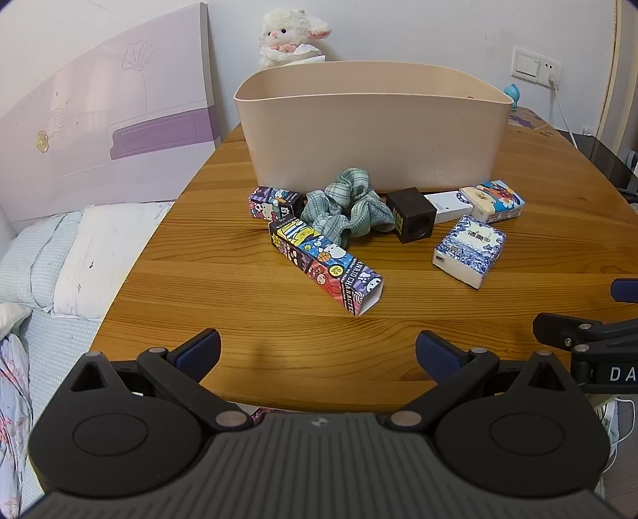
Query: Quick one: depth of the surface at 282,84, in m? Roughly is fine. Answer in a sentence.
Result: The surface at 282,84 has a depth from the camera of 0.38 meters.
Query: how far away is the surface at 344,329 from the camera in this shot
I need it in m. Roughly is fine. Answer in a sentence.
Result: From the lens, the surface at 344,329 is about 0.21 meters away.
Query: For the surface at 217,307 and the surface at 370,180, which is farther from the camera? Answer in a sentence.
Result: Between the surface at 217,307 and the surface at 370,180, the one lying at greater depth is the surface at 370,180.
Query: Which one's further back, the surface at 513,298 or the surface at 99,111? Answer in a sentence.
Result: Given the surface at 513,298 and the surface at 99,111, the farther one from the lens is the surface at 99,111.
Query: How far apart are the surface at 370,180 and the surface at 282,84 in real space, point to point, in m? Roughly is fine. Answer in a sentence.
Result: The 3D distance between the surface at 370,180 and the surface at 282,84 comes to 0.23 meters.
